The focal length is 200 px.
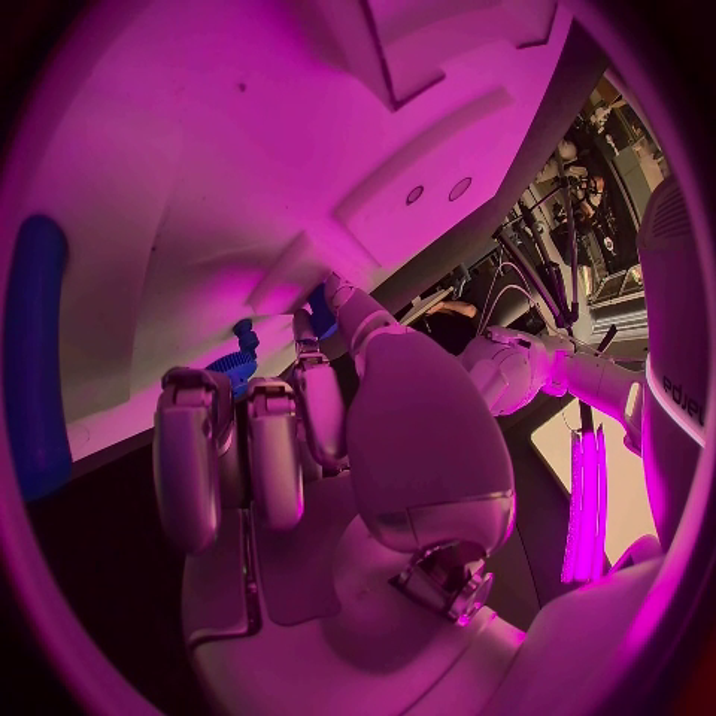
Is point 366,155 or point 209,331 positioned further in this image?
point 209,331

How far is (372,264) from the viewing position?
0.171 meters

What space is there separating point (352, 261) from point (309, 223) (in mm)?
59

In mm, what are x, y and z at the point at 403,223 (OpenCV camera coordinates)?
(35, -73, 122)

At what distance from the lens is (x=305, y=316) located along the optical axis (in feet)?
0.445

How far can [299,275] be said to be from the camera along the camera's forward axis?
106 mm

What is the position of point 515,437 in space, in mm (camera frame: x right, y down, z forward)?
(1986, 778, 1904)

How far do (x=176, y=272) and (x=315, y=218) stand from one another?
0.210 feet

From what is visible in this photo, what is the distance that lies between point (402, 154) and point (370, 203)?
0.025 m

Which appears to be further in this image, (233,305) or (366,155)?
(233,305)

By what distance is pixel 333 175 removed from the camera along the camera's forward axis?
7.0 cm

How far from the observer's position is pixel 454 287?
1309 mm

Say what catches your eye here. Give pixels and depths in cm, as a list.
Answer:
- white plate (194, 179): 3.8 cm

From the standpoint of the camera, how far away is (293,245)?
0.300ft

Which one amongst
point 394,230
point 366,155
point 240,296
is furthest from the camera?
point 394,230

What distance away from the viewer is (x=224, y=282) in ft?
0.268

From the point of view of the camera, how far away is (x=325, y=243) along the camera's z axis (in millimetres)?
106

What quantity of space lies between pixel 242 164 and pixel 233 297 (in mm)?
62
